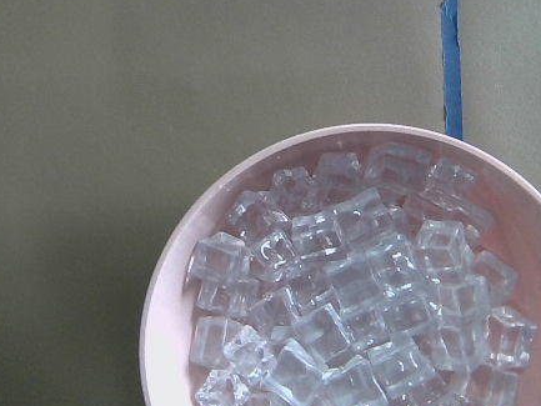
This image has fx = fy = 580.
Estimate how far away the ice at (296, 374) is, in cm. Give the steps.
True size ≈ 2.5 cm
Endpoints: (282, 397), (309, 356)
Size in pixels = √((309 - 282)² + (397 - 356)²) = 49 px
Depth = focal length × true size / size in pixels = 580 × 2.5 / 49 = 29.6 cm
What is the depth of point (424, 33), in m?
0.347
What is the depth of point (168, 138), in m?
0.356
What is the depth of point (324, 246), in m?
0.298
